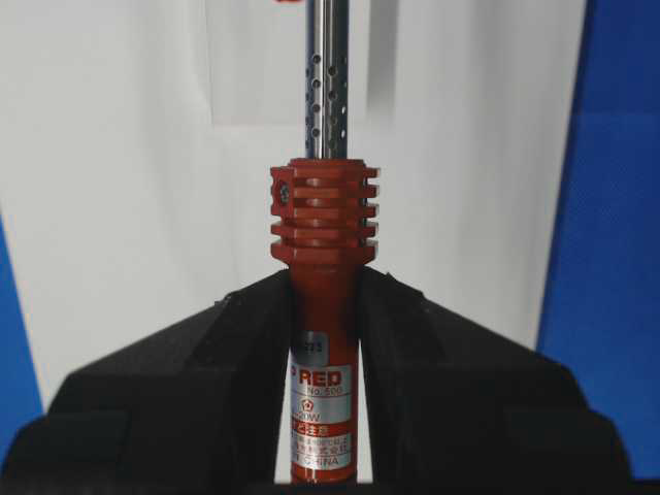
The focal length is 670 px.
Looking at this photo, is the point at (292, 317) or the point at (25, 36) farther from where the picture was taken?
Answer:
the point at (25, 36)
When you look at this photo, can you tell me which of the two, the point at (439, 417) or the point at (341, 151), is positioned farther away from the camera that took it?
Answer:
the point at (341, 151)
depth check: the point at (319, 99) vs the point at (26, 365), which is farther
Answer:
the point at (26, 365)
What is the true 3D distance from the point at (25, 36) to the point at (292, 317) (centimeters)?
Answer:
around 16.6 centimeters
